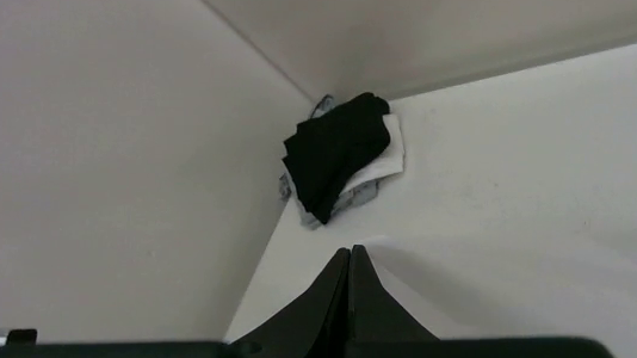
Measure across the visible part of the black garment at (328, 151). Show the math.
Real span ≈ 21.1 cm
Edges: (297, 192), (373, 96)
Apparent span = sqrt((373 - 297)^2 + (192 - 96)^2) = 122 px
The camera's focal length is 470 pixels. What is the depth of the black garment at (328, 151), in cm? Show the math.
Distance = focal length * real span / apparent span = 470 * 21.1 / 122 = 81.3 cm
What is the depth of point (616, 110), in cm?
54.5
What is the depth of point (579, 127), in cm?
56.7
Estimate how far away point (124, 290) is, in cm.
78.7
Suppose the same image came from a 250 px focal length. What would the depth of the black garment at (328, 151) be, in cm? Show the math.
Distance = focal length * real span / apparent span = 250 * 21.1 / 122 = 43.2 cm
